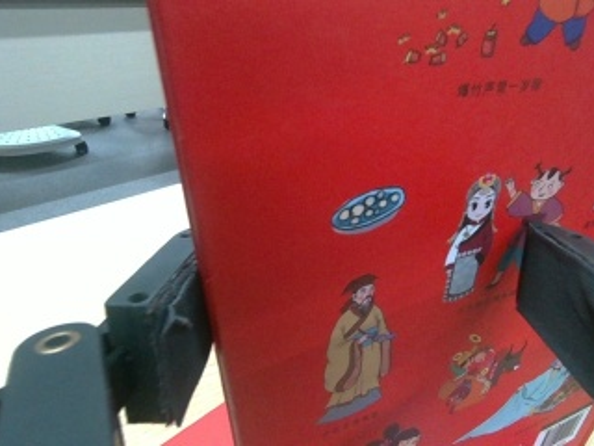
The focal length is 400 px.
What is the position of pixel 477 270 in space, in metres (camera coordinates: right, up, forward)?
(0.044, -0.011, 0.094)

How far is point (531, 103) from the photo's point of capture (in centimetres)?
7.7

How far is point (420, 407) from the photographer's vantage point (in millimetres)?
121

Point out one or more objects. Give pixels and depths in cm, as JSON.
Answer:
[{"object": "book", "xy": [420, 186], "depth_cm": 7.7}]

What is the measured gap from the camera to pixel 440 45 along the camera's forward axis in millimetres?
65

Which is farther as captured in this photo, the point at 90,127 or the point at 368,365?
the point at 90,127

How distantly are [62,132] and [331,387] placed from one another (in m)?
1.99

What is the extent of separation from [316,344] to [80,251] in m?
0.35

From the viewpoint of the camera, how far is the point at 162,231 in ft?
1.35

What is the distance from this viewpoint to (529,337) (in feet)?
0.42

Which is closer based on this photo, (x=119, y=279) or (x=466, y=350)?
(x=466, y=350)

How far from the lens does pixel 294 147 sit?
64 millimetres

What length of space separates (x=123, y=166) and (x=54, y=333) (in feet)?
6.08

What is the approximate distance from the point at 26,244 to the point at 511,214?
1.378ft

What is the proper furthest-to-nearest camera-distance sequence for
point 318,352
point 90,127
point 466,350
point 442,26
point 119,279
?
1. point 90,127
2. point 119,279
3. point 466,350
4. point 318,352
5. point 442,26

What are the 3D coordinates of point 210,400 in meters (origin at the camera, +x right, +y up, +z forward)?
(-0.054, -0.113, 0.262)

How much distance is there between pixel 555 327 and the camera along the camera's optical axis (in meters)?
0.08

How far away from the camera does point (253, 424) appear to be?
9.1cm
